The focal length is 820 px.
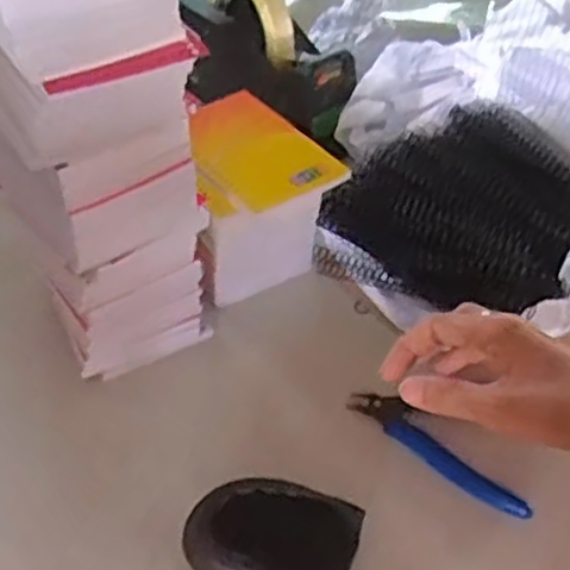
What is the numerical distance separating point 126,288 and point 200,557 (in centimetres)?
17.2

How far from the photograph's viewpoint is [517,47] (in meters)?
0.617

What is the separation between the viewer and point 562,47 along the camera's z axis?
604 millimetres

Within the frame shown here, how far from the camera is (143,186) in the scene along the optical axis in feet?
1.490

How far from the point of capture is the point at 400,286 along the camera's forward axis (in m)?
0.552

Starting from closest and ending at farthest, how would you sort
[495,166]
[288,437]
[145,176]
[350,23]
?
[145,176] → [288,437] → [495,166] → [350,23]

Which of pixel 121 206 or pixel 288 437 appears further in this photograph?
pixel 288 437

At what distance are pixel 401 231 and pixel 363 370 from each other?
96 mm

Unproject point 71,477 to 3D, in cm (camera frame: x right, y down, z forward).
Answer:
(-12.5, 11.3, 47.6)

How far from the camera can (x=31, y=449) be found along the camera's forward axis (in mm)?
485

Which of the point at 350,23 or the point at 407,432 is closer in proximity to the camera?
the point at 407,432

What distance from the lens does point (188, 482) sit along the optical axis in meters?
0.481

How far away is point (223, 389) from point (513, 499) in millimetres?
193

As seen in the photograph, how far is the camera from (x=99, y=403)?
0.520 m

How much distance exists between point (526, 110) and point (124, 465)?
408 mm

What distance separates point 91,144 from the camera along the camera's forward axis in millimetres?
412

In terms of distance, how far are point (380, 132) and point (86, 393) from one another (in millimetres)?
299

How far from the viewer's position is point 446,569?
43.4 centimetres

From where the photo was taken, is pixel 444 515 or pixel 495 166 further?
pixel 495 166

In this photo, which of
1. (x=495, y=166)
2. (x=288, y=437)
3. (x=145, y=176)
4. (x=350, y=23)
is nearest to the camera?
(x=145, y=176)

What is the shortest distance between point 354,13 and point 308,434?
412 millimetres

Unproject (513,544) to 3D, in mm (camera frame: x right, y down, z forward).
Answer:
(123, 140, 440)

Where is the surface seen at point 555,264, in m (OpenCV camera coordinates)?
(0.167, -0.012, 0.507)
